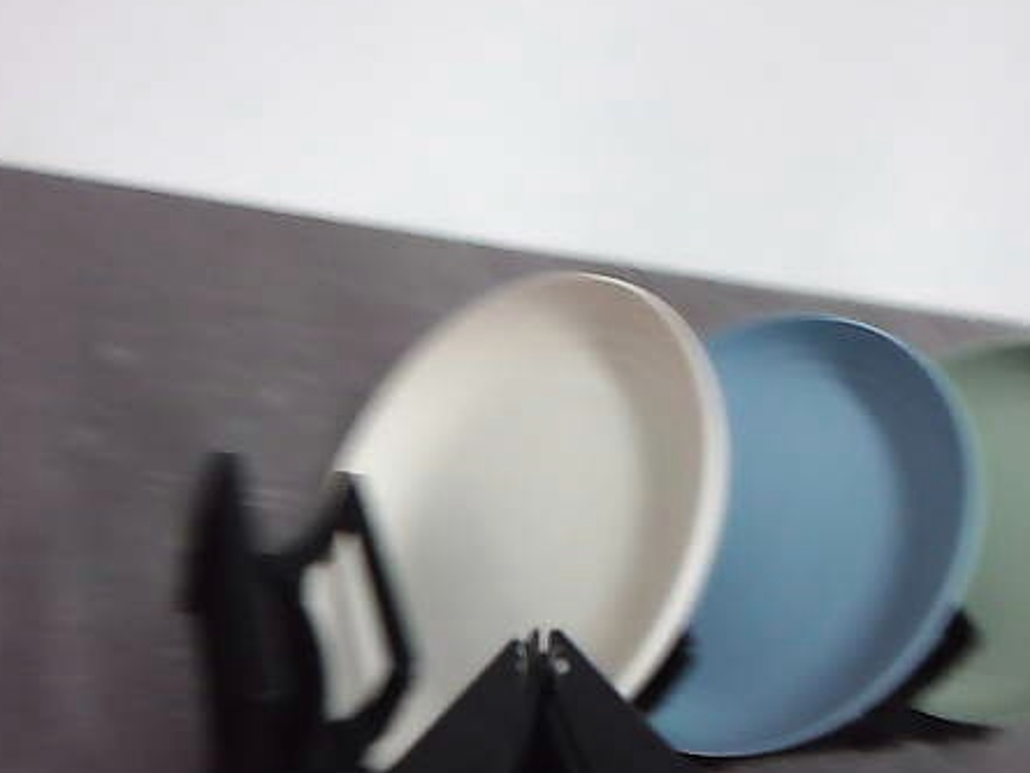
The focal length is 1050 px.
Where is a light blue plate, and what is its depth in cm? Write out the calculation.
Position in the image: (838, 579)
Edges: (797, 743), (860, 325)
Size in pixels = √((860 − 797)² + (743 − 325)²) = 423 px
Real size ≈ 18.0 cm
Distance from the camera = focal length × real size / size in pixels = 1050 × 18.0 / 423 = 44.7 cm
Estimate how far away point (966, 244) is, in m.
0.993
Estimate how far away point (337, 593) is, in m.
0.447
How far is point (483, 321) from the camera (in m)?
0.454
